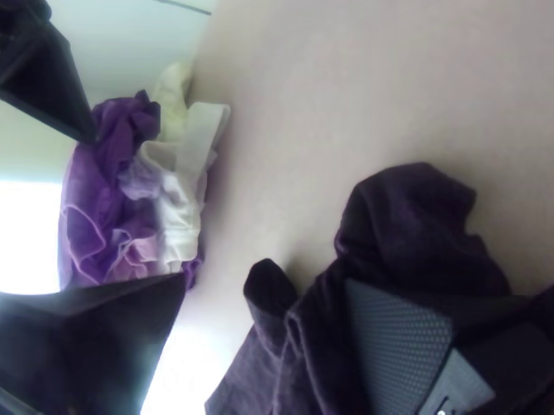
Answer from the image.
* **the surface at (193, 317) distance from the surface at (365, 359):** 27 cm
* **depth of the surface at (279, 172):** 18 cm
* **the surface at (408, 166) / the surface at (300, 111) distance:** 9 cm
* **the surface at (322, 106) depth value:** 15 cm
